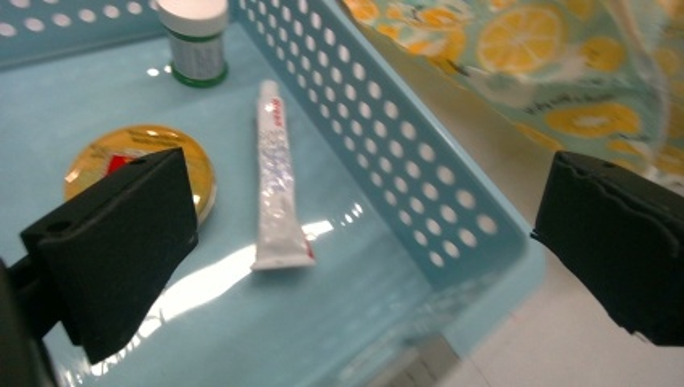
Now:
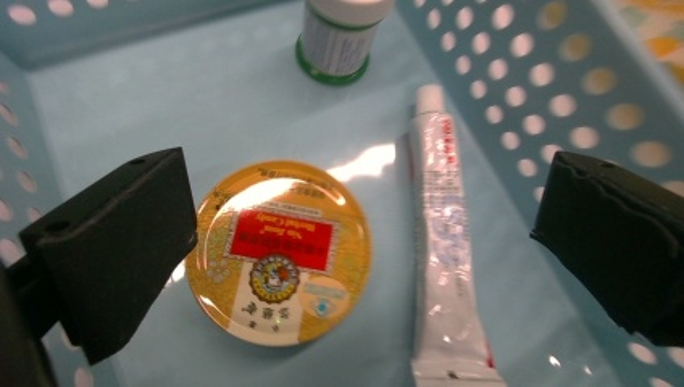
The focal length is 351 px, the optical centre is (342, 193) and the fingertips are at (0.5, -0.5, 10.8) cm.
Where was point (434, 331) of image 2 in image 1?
[266, 235]
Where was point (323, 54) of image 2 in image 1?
[184, 63]
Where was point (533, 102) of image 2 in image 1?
[325, 78]
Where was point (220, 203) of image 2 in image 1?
[96, 154]
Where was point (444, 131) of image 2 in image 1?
[273, 106]
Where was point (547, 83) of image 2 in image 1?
[326, 62]
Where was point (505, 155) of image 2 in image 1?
[325, 122]
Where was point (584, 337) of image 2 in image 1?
[395, 245]
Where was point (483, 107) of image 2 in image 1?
[306, 92]
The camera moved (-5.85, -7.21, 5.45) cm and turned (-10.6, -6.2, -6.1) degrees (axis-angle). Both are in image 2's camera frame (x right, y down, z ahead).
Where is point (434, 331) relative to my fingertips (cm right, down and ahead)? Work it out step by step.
In image 1: (266, 235)
Lens distortion: small
With the camera's turn undone = (266, 235) rotated by (10.6, 6.2, 6.1) degrees = (305, 164)
Shift in y = 164 - 331 = -167 px
Pixels from centre = 164 - 193 = -29 px
Depth = (focal length × move down - pixels from centre × move ahead) / shift = (351 × (-7.21) - (-29) × 5.45) / (-167) = (-2530.71 - (-158.05)) / (-167) = -2372.66 / (-167) = 14.2 cm
Right of the camera = (x - centre x) × depth / focal length = (434 - 342) × 14.2 / 351 = 3.7 cm
Down from the camera = (y - centre y) × depth / focal length = (331 - 193) × 14.2 / 351 = 5.6 cm
Offset = (right, down, depth) - fingertips = (3.7, 5.6, 14.2) - (0.5, -0.5, 10.8) = (3.2, 6.1, 3.4) cm
Between the fingers? no
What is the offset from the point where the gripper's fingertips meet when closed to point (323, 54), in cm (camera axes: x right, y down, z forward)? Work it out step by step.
In image 1: (184, 63)
Lens distortion: small
With the camera's turn undone = (184, 63) rotated by (10.6, 6.2, 6.1) degrees = (234, -25)
Shift in x = 234 - 323 = -89 px
Pixels from centre = 234 - 342 = -108 px
Depth = (focal length × move right - pixels from centre × move ahead) / shift = (351 × (-5.85) - (-108) × 5.45) / (-89) = (-2053.35 - (-588.6)) / (-89) = -1464.75 / (-89) = 16.5 cm
Right of the camera = (x - centre x) × depth / focal length = (323 - 342) × 16.5 / 351 = -0.9 cm
Down from the camera = (y - centre y) × depth / focal length = (54 - 193) × 16.5 / 351 = -6.5 cm
Offset = (right, down, depth) - fingertips = (-0.9, -6.5, 16.5) - (0.5, -0.5, 10.8) = (-1.4, -6.0, 5.7) cm
Between the fingers? no
